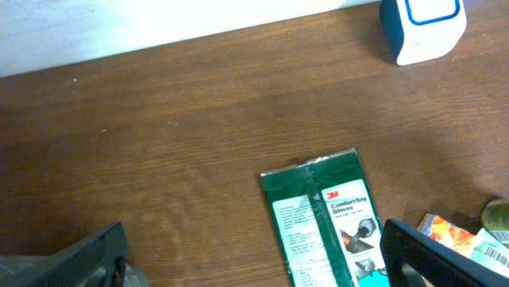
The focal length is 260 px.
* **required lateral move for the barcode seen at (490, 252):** right
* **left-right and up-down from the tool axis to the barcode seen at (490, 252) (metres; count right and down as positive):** [0.279, 0.176]
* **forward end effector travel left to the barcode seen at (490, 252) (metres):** 0.146
